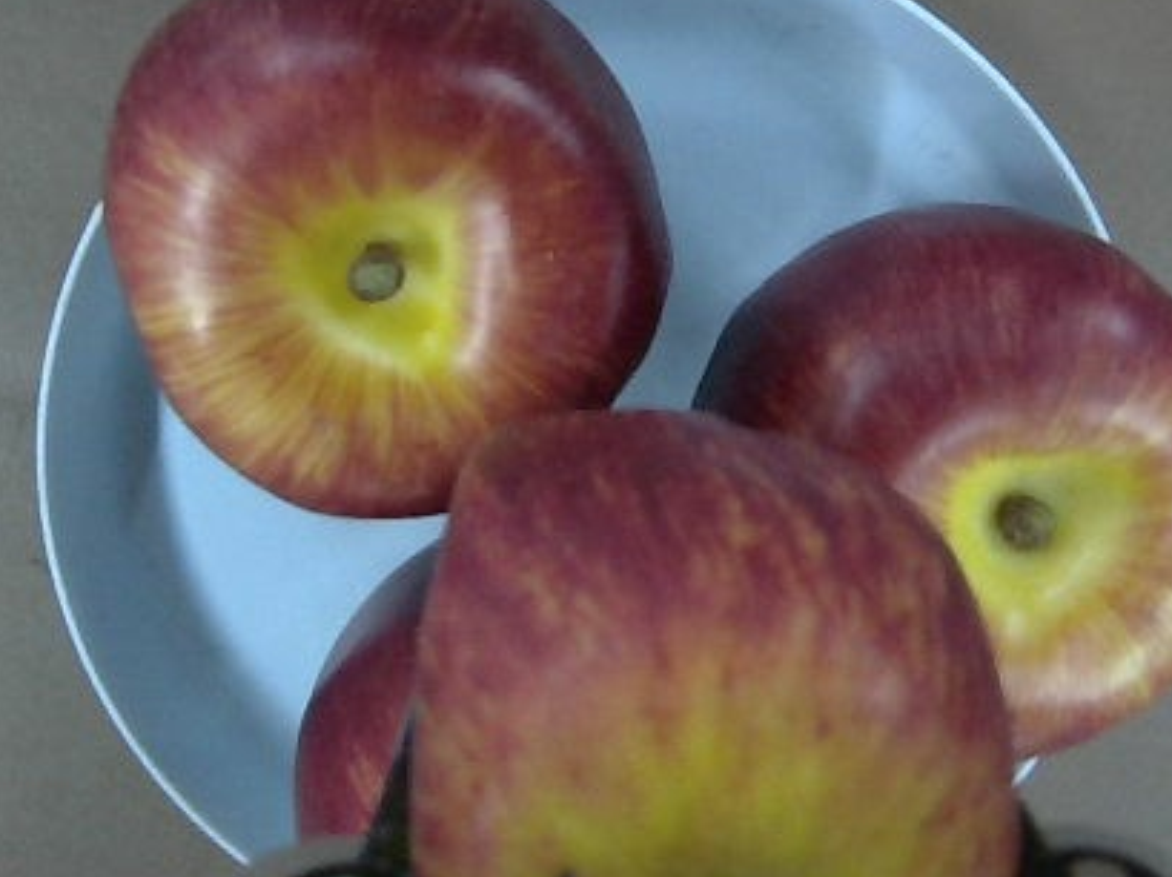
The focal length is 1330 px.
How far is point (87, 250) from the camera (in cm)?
21.2
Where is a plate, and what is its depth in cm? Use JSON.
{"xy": [800, 96], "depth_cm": 22.5}
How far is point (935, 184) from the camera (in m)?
0.227
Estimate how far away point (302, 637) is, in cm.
23.4
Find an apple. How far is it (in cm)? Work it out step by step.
Position in the image: (388, 219)
Opposite edges: (148, 357), (607, 69)
Apparent size = √((607 - 148)² + (357 - 69)²) = 542 px
True size ≈ 6.9 cm
Depth = focal length × true size / apparent size = 1330 × 6.9 / 542 = 16.9 cm
